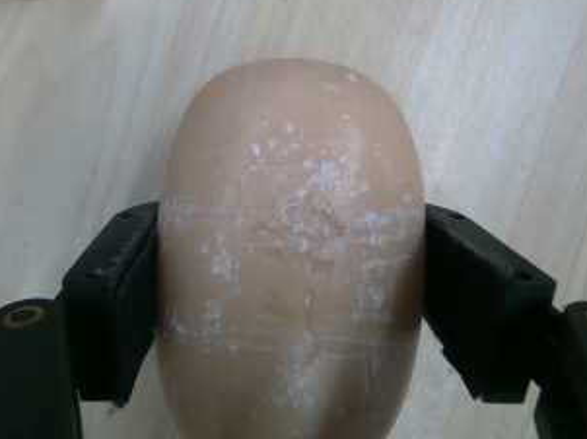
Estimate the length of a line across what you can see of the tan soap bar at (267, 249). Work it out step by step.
Physical size: about 5.1 cm
Opposite edges: (160, 249), (422, 249)
Size in pixels = 422 - 160 = 262 px
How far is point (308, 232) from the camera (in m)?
0.074
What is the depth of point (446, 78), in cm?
12.4
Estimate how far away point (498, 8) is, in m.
0.125
